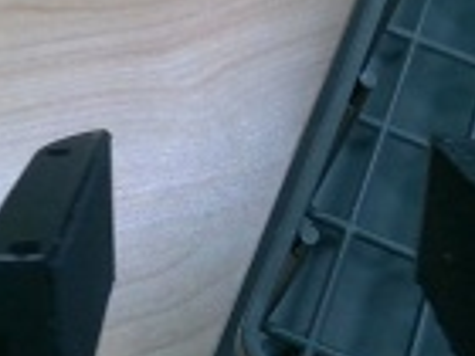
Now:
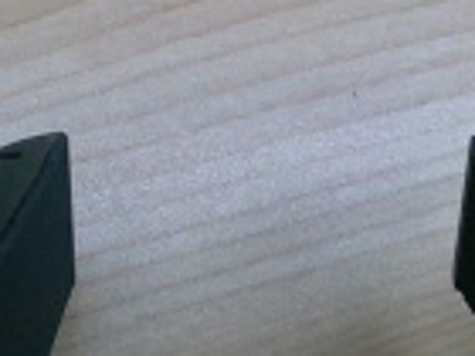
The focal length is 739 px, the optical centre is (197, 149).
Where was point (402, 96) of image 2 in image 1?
hidden
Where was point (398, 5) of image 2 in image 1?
hidden
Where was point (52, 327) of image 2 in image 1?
on the gripper
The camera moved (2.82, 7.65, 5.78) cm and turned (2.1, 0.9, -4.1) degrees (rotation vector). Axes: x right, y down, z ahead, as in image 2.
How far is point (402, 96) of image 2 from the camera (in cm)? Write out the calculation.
Match in image 1: hidden, so can't triangulate
Depth by eye: about 13.8 cm
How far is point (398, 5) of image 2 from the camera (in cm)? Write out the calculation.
Match in image 1: hidden, so can't triangulate
Depth by eye: about 14.8 cm
